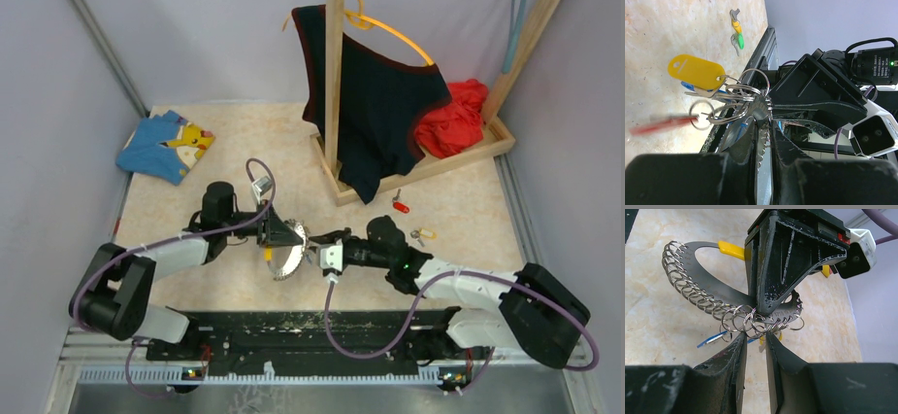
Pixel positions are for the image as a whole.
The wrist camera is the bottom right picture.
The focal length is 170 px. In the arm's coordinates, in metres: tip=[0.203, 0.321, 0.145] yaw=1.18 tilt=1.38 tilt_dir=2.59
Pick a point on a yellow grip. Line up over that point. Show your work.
Yellow grip: at (732, 250)
Spot straight below the gripper: (698, 357)
Error right in the picture ≈ -0.029 m, ignoring height (the point only appears right of the landing spot because of the viewpoint)
Error up in the picture ≈ 0.091 m
Picture right, in the arm's axes = (cos(yaw), sin(yaw)) = (cos(1.18), sin(1.18)) = (0.381, 0.925)
Picture up, in the arm's axes = (-sin(yaw), cos(yaw)) = (-0.925, 0.381)
Move = error right × picture right + error up × picture up = -0.029 × (0.381, 0.925) + 0.091 × (-0.925, 0.381) = (-0.095, 0.008) m
Goal = tip + move = (0.203, 0.321) + (-0.095, 0.008) = (0.108, 0.329) m
Length of the move = √((-0.095)² + 0.008²) = 0.095 m
Already lined up (within 0.02 m)? 0.095 ≥ 0.02, so no
